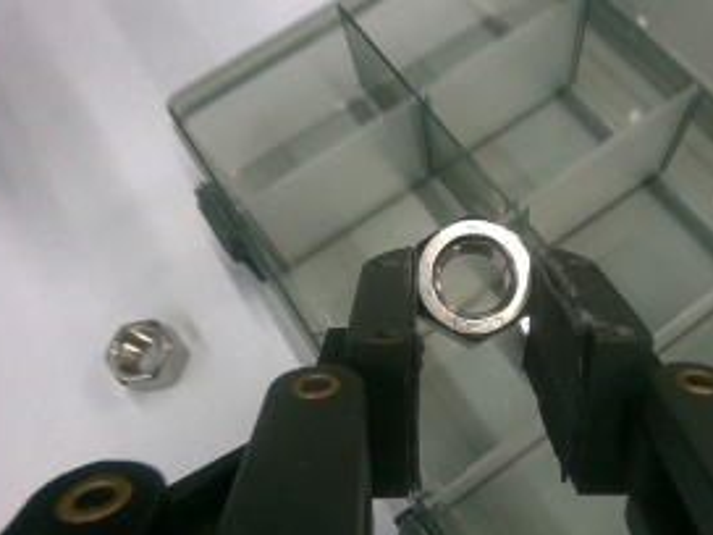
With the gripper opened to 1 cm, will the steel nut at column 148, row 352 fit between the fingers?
No.
